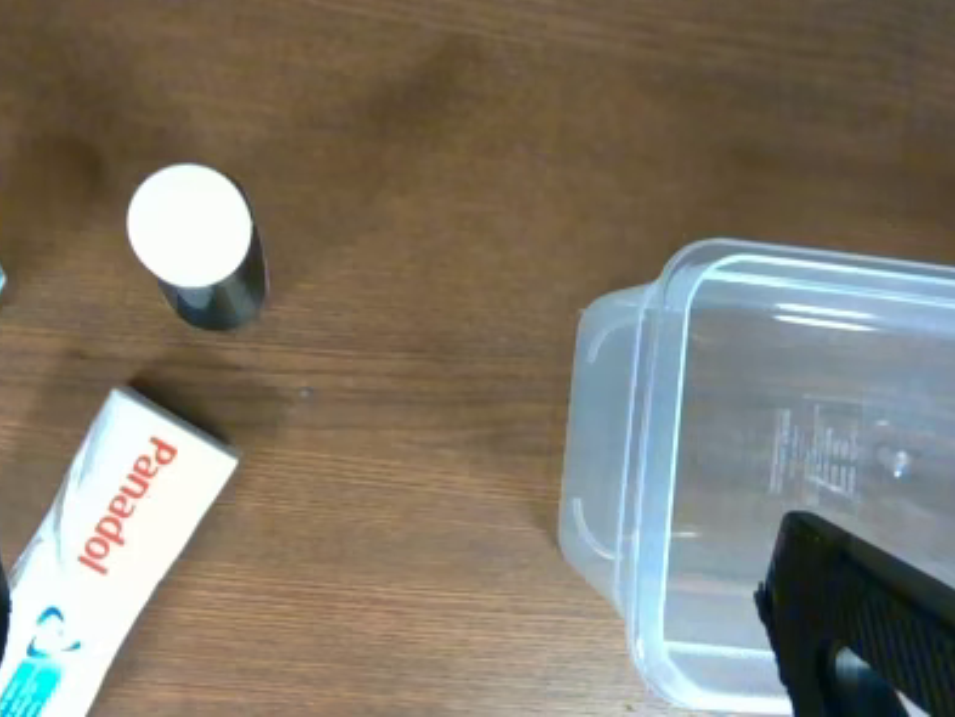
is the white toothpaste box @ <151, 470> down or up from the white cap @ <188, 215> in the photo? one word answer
down
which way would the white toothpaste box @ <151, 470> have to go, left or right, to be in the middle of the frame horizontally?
right
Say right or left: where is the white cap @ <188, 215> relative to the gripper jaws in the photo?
left
